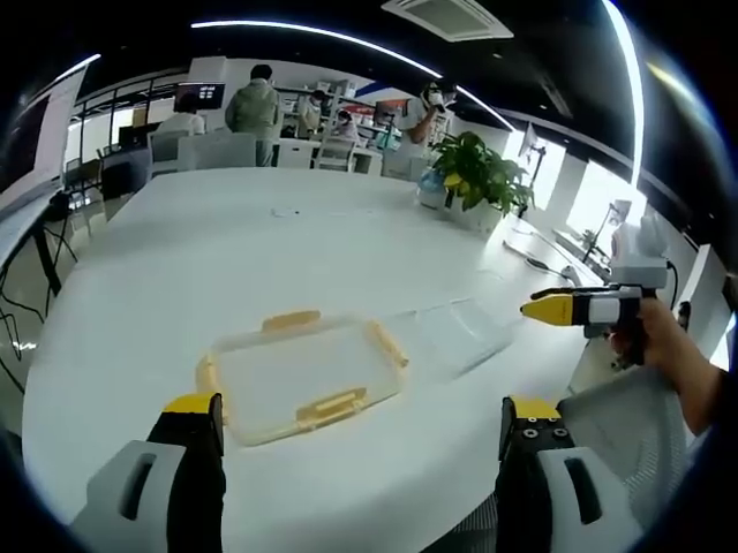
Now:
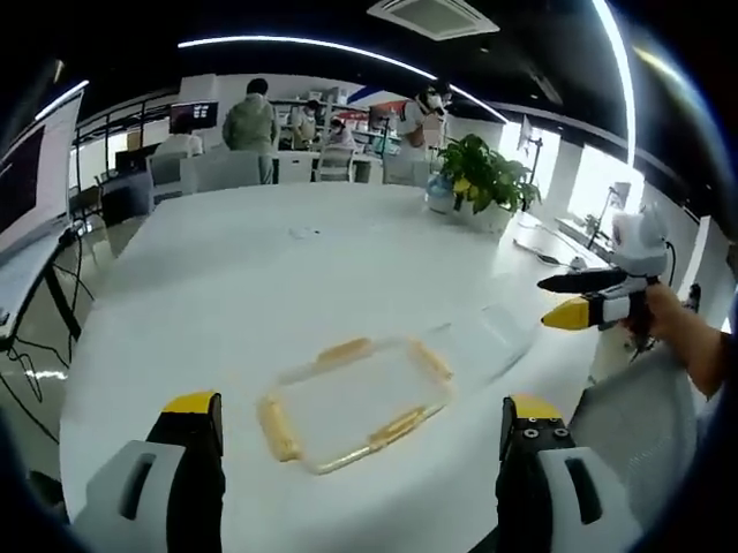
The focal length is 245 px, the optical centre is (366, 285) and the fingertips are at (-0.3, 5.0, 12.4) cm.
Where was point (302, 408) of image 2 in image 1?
[239, 375]
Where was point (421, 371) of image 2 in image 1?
[376, 354]
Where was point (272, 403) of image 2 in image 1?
[209, 365]
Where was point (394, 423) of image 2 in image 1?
[326, 401]
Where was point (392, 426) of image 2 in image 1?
[323, 405]
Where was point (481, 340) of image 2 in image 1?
[449, 331]
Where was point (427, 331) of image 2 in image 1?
[392, 315]
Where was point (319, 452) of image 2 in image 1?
[248, 422]
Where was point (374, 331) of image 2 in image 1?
[334, 307]
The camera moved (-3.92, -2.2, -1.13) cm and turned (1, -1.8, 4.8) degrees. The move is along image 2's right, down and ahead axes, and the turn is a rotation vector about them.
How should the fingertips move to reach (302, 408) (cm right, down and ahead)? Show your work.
Match in image 1: (239, 375)
Lens distortion: too large to triangulate
Depth by eye ~ 20.6 cm
Right of the camera ~ -6.1 cm
Down from the camera ~ 11.8 cm
Offset = (right, down, depth) - fingertips = (-6.1, 11.8, 20.6) - (-0.3, 5.0, 12.4) = (-5.8, 6.8, 8.2) cm
Between the fingers? no
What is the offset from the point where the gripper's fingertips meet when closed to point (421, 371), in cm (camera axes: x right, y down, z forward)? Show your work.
Match in image 1: (376, 354)
Lens distortion: too large to triangulate
Depth by eye ~ 26.5 cm
Right of the camera ~ 6.4 cm
Down from the camera ~ 10.0 cm
Offset = (right, down, depth) - fingertips = (6.4, 10.0, 26.5) - (-0.3, 5.0, 12.4) = (6.7, 5.0, 14.1) cm
Between the fingers? no
